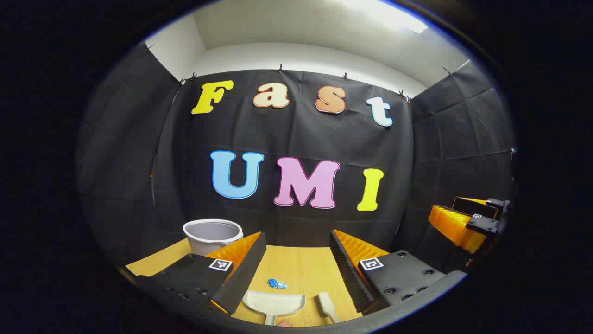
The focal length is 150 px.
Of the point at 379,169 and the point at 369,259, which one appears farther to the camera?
the point at 379,169

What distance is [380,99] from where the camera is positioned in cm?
80.7

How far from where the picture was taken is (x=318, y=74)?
2.626 ft

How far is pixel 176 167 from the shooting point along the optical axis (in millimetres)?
725

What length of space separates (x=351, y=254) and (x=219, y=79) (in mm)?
1208

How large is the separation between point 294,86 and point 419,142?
0.913 meters

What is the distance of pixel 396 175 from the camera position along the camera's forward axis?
770mm

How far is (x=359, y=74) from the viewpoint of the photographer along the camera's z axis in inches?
34.57

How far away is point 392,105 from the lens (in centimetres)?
80.9

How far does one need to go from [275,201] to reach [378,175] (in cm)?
60.8

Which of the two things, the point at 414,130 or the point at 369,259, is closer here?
the point at 369,259

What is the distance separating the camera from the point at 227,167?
74.1 cm

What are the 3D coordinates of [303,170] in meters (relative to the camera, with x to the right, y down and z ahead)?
(0.039, 0.007, 0.757)

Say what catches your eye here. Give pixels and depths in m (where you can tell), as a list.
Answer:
- small white broom (327, 306)
- pale round garbage bin (213, 235): 0.487 m
- white dustpan (273, 304)
- wooden desktop (300, 269): 0.522 m

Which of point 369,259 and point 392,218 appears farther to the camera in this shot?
point 392,218

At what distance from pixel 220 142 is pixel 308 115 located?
525mm

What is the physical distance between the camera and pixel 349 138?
0.778 meters

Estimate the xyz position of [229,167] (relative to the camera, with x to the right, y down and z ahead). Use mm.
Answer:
(-358, -10, 742)
